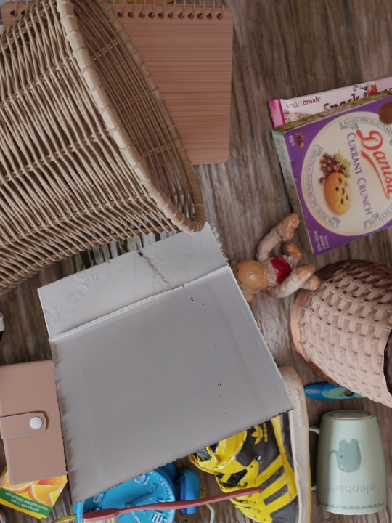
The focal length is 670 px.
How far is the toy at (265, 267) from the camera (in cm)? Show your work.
Edge pixels: (287, 214), (313, 290)
Physical size ≈ 8.7 cm
Size in pixels = √((313 - 287)² + (290 - 214)²) = 80 px
Depth = focal length × physical size / size in pixels = 670 × 8.7 / 80 = 72.9 cm
